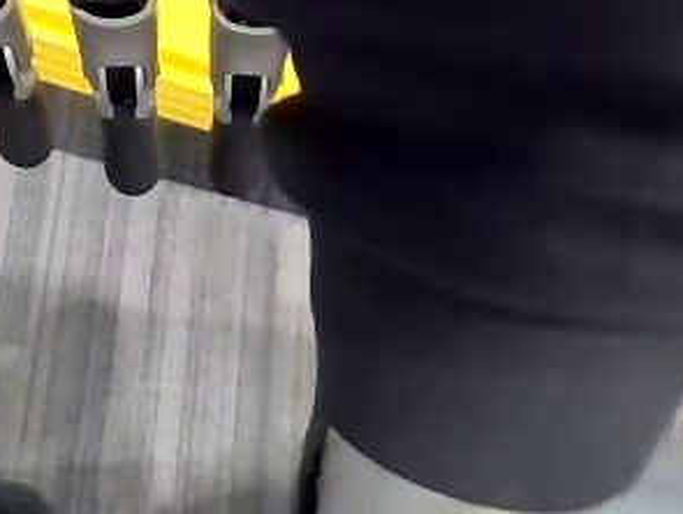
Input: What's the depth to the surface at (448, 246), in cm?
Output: 6.4 cm.
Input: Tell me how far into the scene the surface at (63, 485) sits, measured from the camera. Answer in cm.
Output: 56.0 cm.
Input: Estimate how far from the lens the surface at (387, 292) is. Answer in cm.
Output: 6.8 cm.
